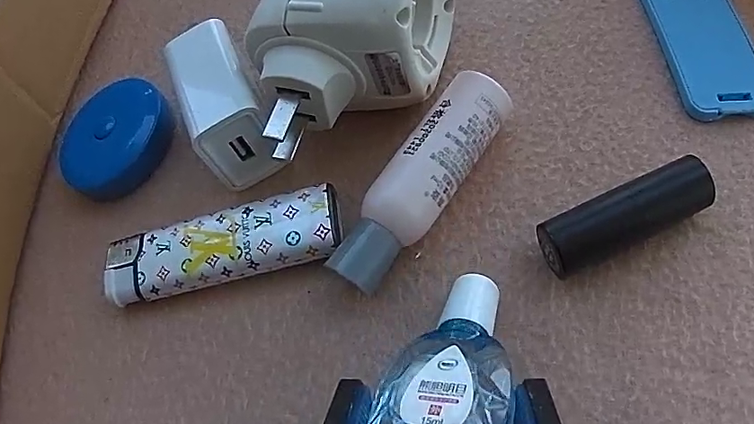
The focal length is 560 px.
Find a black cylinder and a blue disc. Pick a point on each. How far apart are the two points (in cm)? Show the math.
Black cylinder: at (629, 214), depth ≈ 14.3 cm
Blue disc: at (120, 132), depth ≈ 17.6 cm
Offset in the image plane ≈ 17.1 cm
Depth offset = 17.6 − 14.3 = 3.3 cm
Distance = √(offset in the image plane² + depth offset²) = √(17.1² + 3.3²) = 17.4 cm
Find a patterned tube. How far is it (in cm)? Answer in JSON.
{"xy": [290, 230], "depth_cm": 15.5}
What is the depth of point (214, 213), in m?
0.162
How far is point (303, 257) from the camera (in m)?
0.156
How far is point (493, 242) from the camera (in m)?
0.158
